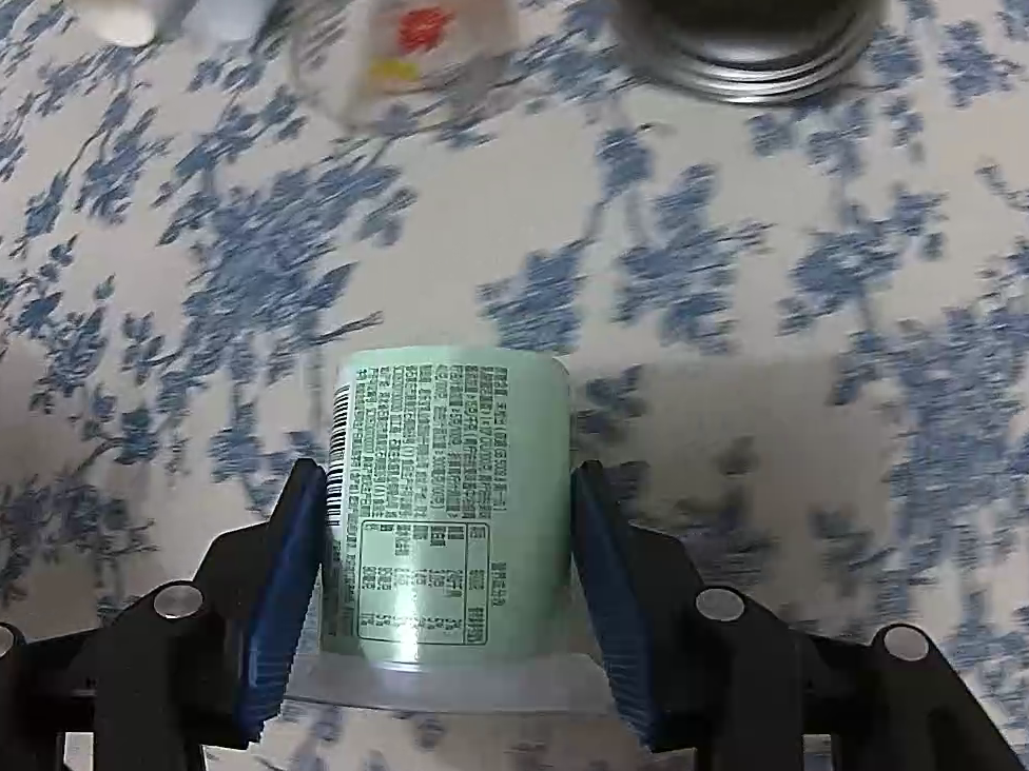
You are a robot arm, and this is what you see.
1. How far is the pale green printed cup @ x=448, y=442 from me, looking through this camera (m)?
0.107 meters
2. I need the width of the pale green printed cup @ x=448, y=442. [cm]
4.2 centimeters
